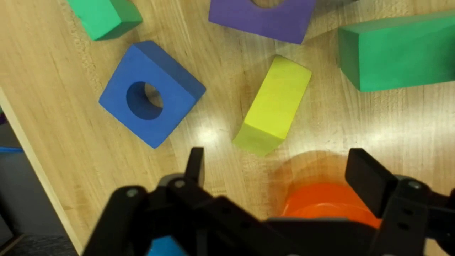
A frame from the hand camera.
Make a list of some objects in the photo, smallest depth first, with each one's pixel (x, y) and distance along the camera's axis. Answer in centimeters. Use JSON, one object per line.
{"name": "green block", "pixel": [391, 53], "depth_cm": 15.4}
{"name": "purple arch block", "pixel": [288, 21], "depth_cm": 19.6}
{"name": "yellow block", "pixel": [267, 123], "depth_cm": 22.0}
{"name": "green block", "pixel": [101, 19], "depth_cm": 23.0}
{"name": "orange plastic cup", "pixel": [318, 200], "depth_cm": 24.2}
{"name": "blue block with hole", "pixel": [124, 96], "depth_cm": 25.4}

